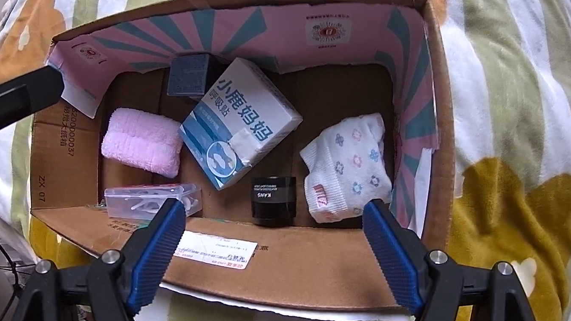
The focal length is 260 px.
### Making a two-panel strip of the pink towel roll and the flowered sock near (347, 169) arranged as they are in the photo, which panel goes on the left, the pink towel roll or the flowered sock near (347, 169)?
the pink towel roll

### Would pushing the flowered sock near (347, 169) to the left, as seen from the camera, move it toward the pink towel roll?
yes

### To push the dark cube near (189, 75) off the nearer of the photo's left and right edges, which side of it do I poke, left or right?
right

